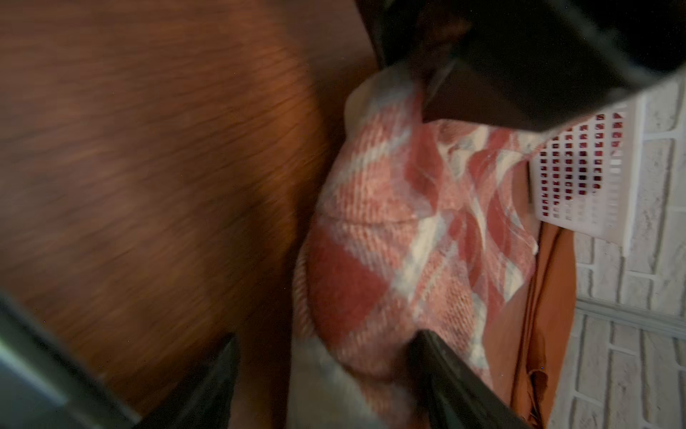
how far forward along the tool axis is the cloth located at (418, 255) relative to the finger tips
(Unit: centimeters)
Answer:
1.2 cm
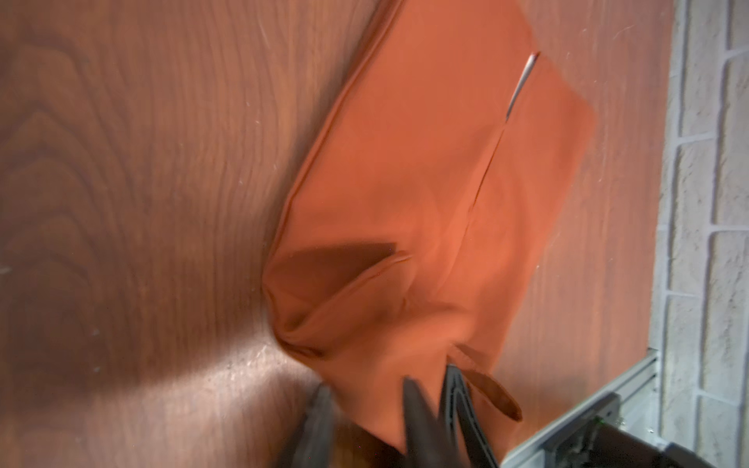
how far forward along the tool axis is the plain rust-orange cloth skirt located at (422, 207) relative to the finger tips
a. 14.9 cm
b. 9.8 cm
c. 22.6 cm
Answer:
b. 9.8 cm
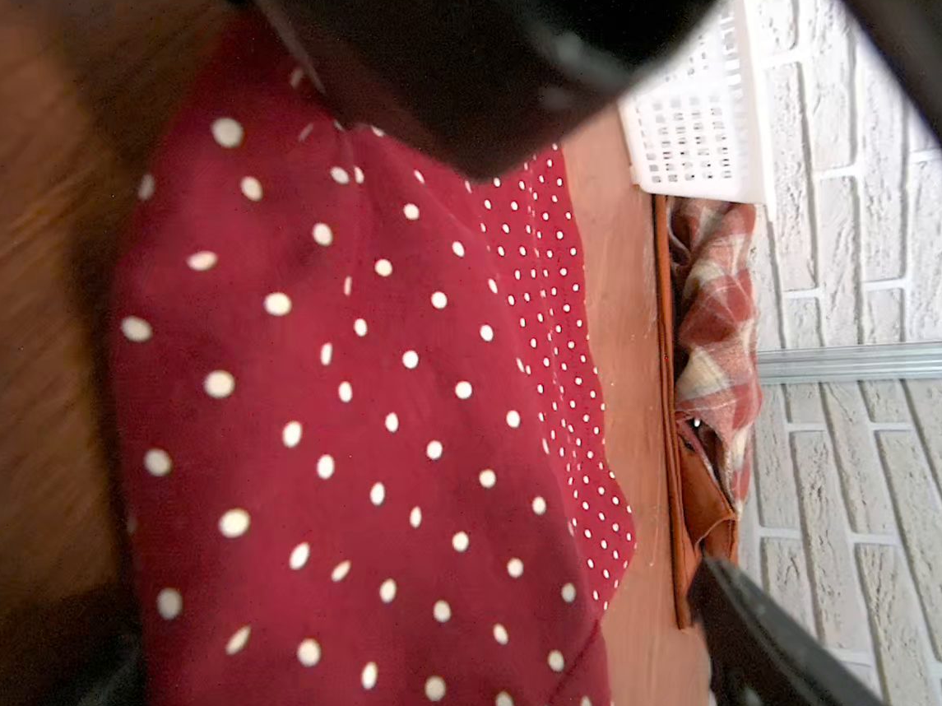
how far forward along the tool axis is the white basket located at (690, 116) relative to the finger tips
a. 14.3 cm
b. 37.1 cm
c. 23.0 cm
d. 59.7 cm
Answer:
b. 37.1 cm
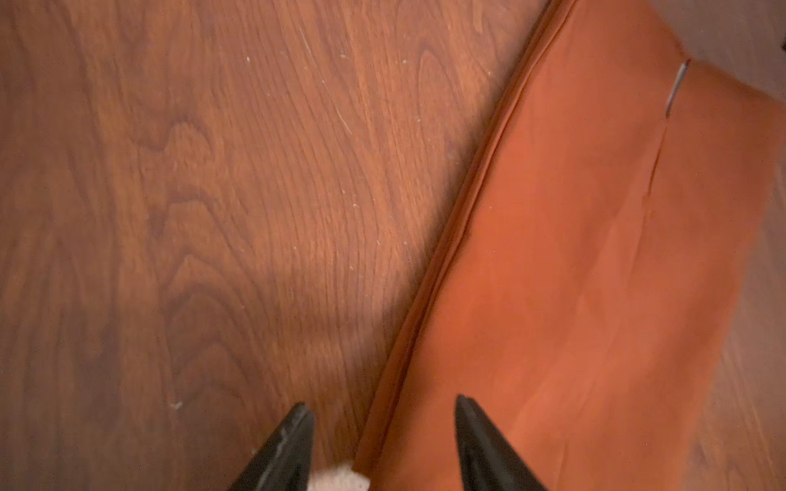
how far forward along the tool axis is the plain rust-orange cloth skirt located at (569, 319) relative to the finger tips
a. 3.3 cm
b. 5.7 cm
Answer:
b. 5.7 cm
